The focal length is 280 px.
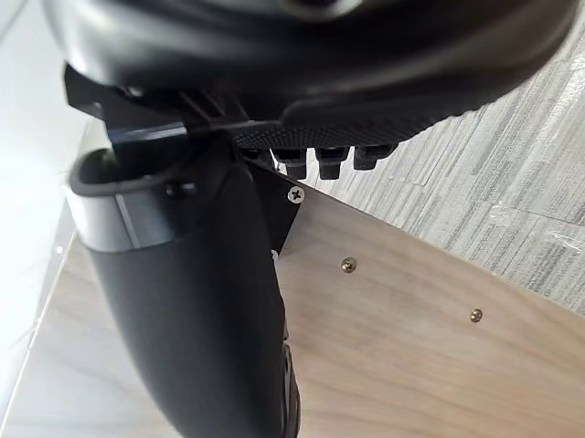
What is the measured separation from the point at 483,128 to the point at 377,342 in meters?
1.141

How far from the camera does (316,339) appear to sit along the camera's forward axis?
14.6 cm

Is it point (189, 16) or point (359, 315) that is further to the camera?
point (359, 315)

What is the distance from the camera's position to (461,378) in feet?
0.562

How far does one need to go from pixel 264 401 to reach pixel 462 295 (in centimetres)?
13.5

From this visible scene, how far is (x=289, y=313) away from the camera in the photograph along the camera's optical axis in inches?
5.51

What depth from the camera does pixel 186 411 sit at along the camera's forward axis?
65 mm

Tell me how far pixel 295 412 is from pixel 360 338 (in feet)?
0.197

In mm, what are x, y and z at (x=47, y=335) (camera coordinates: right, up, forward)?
(-80, -36, 86)

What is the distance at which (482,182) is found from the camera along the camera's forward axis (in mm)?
937

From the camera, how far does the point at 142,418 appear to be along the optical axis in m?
0.137

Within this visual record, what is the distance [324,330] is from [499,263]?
0.868 meters

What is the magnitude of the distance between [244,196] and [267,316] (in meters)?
0.033

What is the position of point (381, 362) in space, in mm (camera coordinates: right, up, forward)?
(48, -81, 158)

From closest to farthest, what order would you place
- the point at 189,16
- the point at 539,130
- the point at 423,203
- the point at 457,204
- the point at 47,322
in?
the point at 189,16, the point at 47,322, the point at 539,130, the point at 457,204, the point at 423,203

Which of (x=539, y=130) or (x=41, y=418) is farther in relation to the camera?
(x=539, y=130)

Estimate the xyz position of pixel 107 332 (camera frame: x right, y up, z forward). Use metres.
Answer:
(-0.062, -0.037, 0.090)

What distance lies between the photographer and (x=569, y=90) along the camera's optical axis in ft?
2.560

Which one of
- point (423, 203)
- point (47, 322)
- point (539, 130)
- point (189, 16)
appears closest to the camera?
point (189, 16)

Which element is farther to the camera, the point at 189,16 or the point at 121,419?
the point at 121,419

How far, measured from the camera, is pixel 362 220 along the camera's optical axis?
0.451ft

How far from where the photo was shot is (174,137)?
0.052 metres
